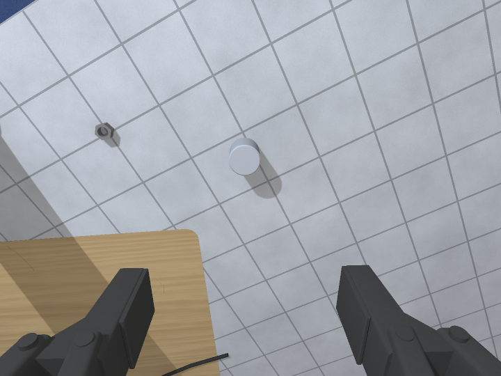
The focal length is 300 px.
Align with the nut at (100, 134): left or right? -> Left
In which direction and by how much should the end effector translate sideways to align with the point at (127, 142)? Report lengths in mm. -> Left by 103 mm
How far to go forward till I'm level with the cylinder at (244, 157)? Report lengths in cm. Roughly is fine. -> 15 cm
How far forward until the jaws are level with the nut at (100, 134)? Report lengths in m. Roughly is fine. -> 0.17 m
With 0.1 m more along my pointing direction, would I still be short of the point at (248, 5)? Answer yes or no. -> Yes
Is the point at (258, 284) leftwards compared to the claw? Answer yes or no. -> No
